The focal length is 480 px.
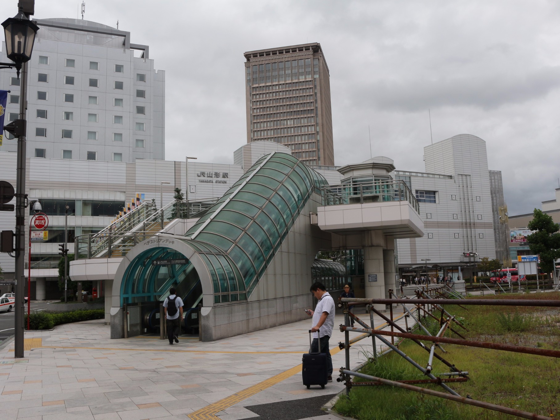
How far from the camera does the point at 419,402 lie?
560 centimetres

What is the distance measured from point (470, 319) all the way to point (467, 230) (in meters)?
67.2

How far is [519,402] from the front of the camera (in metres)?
5.78

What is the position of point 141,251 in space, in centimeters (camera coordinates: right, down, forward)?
(-459, 136, 1575)

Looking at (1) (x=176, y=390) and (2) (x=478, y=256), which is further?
(2) (x=478, y=256)

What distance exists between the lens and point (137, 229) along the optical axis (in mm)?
24981

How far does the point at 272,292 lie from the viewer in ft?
63.5

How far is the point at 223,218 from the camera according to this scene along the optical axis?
18615 mm

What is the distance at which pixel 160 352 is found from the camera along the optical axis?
41.8 feet

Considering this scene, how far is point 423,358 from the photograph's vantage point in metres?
8.18

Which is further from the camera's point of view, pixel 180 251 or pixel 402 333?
pixel 180 251

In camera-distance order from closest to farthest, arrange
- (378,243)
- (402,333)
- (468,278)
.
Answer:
(402,333), (378,243), (468,278)

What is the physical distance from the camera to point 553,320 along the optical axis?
12.9 metres

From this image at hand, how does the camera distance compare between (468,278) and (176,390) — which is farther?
(468,278)

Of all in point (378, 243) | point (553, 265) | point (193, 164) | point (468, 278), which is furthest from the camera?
point (468, 278)

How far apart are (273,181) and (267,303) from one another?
6.12 m

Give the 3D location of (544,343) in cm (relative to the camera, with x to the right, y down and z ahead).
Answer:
(516, 261, 951)

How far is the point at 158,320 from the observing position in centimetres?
1746

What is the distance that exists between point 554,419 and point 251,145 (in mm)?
65068

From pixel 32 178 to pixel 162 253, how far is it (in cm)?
4384

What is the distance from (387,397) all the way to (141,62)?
73.2 meters

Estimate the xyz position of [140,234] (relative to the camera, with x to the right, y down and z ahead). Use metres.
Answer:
(-6.27, 1.09, 21.39)

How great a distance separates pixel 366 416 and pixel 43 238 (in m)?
15.8
